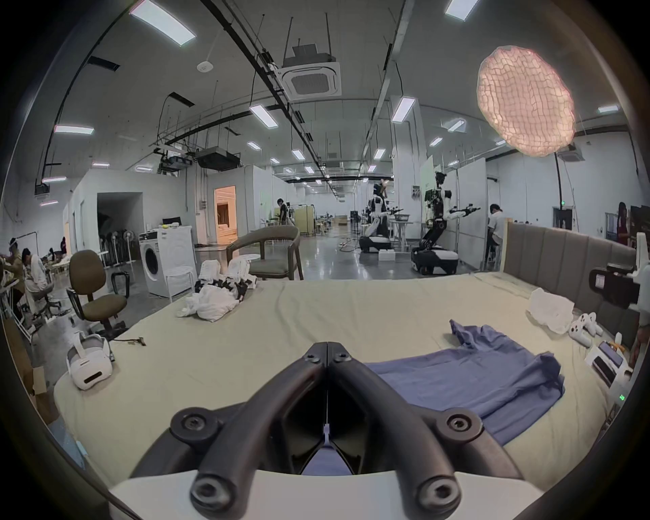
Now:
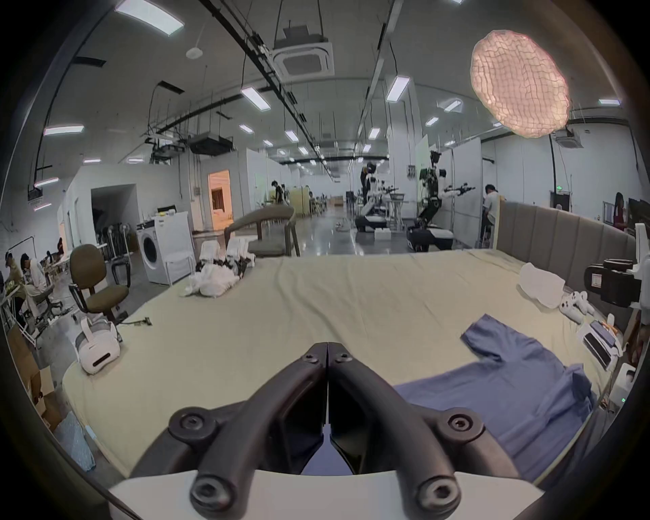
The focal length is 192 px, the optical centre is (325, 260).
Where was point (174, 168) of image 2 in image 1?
[181, 180]
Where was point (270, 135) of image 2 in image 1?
[277, 153]
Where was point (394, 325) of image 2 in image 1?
[400, 361]
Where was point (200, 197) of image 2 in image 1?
[205, 210]
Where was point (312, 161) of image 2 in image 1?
[317, 181]
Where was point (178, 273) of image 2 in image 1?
[178, 287]
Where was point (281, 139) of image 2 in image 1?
[288, 157]
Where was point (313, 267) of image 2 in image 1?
[315, 293]
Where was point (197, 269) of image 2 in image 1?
[196, 289]
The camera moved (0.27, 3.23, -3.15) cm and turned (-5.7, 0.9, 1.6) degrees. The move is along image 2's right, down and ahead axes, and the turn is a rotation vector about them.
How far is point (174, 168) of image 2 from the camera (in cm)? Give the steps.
In image 1: (181, 180)
Lens distortion: too large to triangulate
Depth: about 543.4 cm
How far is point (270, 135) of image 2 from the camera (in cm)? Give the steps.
In image 1: (277, 153)
Lens distortion: too large to triangulate
Depth: about 676.4 cm
